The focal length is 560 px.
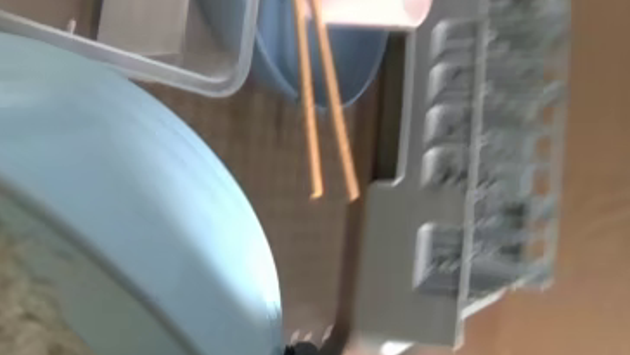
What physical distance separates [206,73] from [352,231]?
326mm

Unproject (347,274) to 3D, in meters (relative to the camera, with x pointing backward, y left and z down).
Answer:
(-0.520, -0.028, 0.089)

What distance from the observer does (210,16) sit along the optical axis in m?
0.234

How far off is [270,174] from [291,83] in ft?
0.224

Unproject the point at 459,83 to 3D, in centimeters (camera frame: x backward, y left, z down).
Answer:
(-52.6, -13.1, -8.6)

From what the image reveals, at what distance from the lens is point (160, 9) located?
0.817 feet

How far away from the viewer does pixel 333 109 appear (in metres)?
0.378

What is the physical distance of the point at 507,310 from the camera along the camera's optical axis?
1100 millimetres

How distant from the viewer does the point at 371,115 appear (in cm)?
54.8

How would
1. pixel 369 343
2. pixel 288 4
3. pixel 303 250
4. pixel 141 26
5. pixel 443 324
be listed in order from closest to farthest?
pixel 141 26 → pixel 288 4 → pixel 303 250 → pixel 443 324 → pixel 369 343

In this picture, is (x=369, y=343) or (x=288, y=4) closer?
(x=288, y=4)

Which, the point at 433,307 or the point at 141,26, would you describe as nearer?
the point at 141,26

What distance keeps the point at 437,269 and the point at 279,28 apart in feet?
0.889

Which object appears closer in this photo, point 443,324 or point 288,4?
point 288,4

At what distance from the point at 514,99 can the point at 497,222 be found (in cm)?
21.1

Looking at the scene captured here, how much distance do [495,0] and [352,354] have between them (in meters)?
0.547

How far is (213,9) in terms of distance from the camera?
234 millimetres

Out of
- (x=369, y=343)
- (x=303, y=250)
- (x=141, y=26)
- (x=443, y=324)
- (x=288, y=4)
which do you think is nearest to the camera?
(x=141, y=26)

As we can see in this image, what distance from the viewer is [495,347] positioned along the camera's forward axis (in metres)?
1.077

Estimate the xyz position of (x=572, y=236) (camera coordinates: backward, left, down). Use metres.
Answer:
(-1.055, -0.463, 0.106)

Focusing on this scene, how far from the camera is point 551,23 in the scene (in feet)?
3.080

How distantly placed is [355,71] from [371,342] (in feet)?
0.872

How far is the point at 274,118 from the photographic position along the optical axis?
415 millimetres
